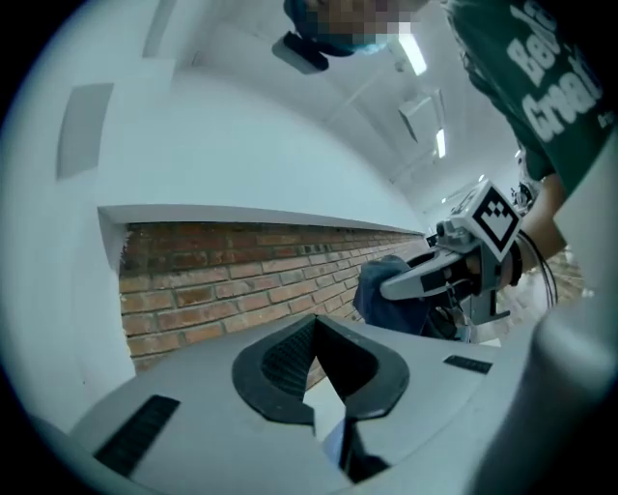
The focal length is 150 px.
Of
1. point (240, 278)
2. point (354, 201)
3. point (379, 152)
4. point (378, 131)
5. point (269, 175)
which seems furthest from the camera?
point (379, 152)

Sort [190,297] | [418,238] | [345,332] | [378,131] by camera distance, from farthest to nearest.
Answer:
[418,238]
[378,131]
[190,297]
[345,332]

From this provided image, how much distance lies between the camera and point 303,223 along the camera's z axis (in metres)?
0.71

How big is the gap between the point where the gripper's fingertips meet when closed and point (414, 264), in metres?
0.17

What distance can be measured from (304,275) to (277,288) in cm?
15.0

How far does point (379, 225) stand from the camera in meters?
1.22

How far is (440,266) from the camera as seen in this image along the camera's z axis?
12.9cm

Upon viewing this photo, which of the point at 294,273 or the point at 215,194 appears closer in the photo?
the point at 215,194

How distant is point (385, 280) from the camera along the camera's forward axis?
16.8 centimetres

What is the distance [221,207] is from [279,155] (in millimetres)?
471

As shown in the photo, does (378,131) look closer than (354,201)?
No

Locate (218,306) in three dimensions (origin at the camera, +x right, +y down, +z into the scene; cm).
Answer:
(-29.3, 19.0, 39.2)

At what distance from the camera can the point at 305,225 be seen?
31.43 inches

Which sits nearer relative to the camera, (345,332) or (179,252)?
(345,332)

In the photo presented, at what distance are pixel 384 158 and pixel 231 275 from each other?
3.46 metres

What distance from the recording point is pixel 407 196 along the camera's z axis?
4.06 metres

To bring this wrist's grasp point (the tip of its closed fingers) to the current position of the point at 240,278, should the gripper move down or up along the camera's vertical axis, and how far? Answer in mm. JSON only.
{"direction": "down", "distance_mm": 61}

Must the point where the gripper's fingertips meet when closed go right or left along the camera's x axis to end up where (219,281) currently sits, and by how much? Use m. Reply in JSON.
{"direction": "left", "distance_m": 0.312}

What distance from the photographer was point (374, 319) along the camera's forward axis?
0.17 meters

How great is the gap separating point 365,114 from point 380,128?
1.483ft

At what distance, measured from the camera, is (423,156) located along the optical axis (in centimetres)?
266.3

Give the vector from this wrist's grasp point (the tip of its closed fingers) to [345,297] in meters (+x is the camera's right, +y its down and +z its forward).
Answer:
(0.170, 0.222, 0.643)

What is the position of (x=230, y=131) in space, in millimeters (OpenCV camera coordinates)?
(-382, -535, 522)

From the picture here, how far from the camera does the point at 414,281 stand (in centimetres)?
14.2

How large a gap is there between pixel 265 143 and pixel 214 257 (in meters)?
0.61

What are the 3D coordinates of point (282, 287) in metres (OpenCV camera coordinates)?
(-0.119, 0.165, 0.562)

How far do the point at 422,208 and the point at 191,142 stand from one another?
18.416 ft
